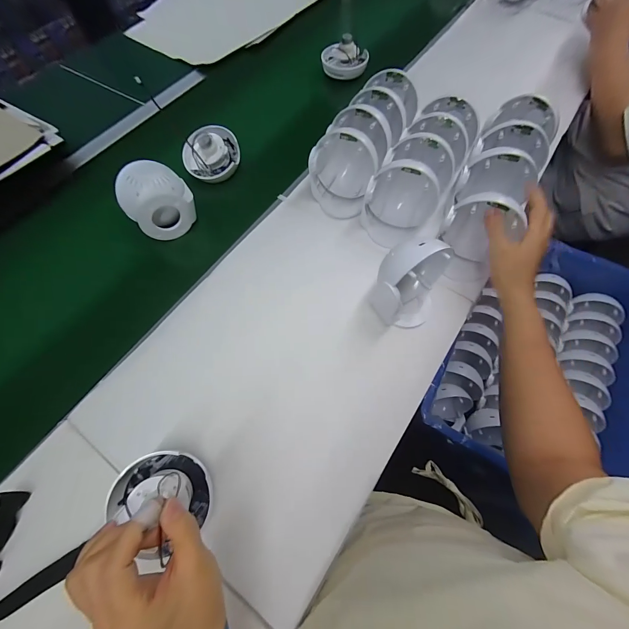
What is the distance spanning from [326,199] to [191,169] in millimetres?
271

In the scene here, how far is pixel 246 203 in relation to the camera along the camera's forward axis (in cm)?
69.8

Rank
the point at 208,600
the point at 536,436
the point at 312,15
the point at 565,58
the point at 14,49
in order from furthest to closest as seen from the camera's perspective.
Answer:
1. the point at 14,49
2. the point at 312,15
3. the point at 565,58
4. the point at 536,436
5. the point at 208,600

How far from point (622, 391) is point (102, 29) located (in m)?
2.581

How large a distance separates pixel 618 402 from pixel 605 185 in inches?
19.64

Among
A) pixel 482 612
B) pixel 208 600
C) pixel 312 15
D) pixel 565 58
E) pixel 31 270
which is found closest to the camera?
pixel 482 612

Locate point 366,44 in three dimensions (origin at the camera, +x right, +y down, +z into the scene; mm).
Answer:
(189, -991, 1070)

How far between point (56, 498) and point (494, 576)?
0.489 m

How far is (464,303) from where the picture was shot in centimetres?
45.5

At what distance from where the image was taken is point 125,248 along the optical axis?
0.783 metres

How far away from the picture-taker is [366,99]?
0.497m

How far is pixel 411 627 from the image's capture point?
19.0cm

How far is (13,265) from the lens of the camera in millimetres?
572

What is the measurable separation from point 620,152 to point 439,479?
0.739 m

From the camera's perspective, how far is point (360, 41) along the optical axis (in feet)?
3.492

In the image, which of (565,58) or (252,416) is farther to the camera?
(565,58)

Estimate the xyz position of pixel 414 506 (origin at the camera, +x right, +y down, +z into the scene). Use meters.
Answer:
(0.134, 0.257, 0.389)

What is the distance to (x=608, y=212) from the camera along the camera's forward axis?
0.722 meters

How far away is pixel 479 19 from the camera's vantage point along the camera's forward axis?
2.836 feet

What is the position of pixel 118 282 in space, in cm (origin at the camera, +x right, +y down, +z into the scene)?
(-53.3, -8.7, 79.4)

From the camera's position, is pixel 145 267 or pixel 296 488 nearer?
pixel 296 488

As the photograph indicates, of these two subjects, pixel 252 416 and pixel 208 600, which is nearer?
pixel 208 600

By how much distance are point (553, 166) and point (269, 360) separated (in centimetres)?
89.3
